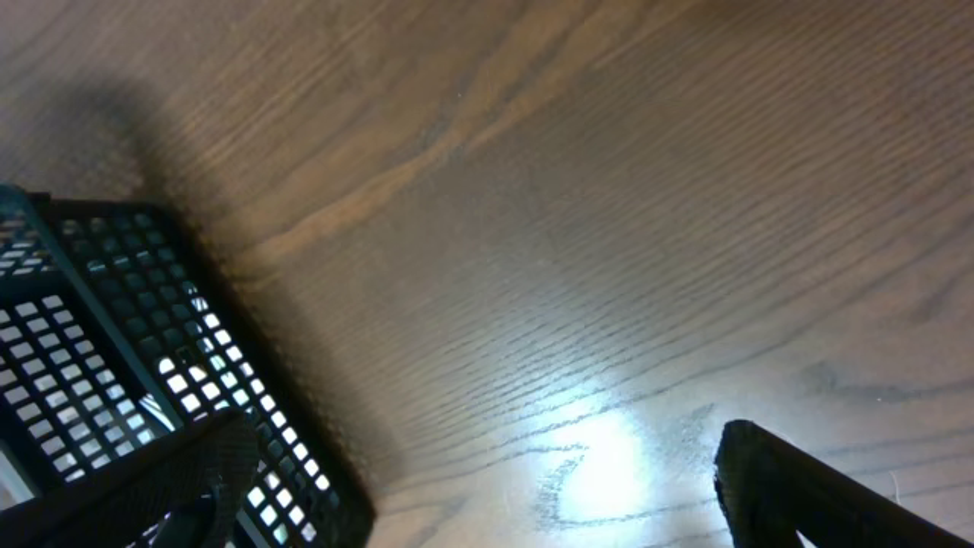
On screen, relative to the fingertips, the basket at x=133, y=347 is higher.
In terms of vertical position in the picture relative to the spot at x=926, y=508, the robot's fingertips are further up.
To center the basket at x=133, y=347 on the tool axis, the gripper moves 172 millimetres left and 62 millimetres down.
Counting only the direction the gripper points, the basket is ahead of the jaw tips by 129 millimetres.
